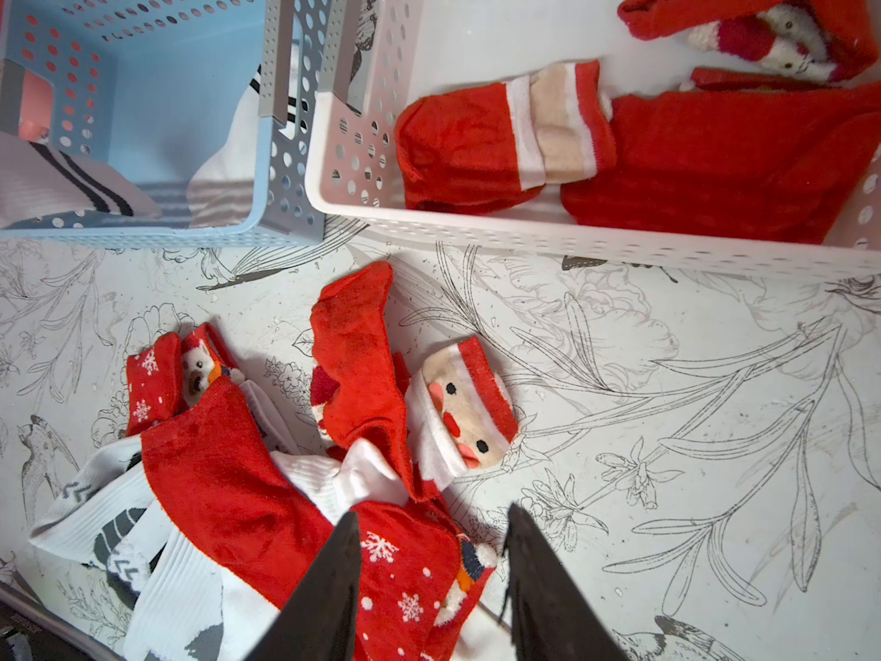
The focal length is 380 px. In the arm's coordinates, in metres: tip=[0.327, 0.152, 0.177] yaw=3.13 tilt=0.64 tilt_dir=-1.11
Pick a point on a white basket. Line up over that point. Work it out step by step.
White basket: pixel (451, 38)
Spot straight below the gripper: (512, 429)
Error right in the image ~ -0.041 m
Error up in the image ~ 0.261 m
Image right, in the arm's axes = (cos(yaw), sin(yaw)) = (cos(3.13), sin(3.13)) = (-1.000, 0.012)
Image up, in the arm's axes = (-sin(yaw), cos(yaw)) = (-0.012, -1.000)
Move = error right * image right + error up * image up = -0.041 * (-1.000, 0.012) + 0.261 * (-0.012, -1.000) = (0.038, -0.261) m
Target = tip + move = (0.327, 0.152) + (0.038, -0.261) = (0.365, -0.109) m
Length of the move = sqrt(0.038**2 + (-0.261)**2) = 0.264 m
Lined up already (within 0.02 m)? 0.264 >= 0.02, so no
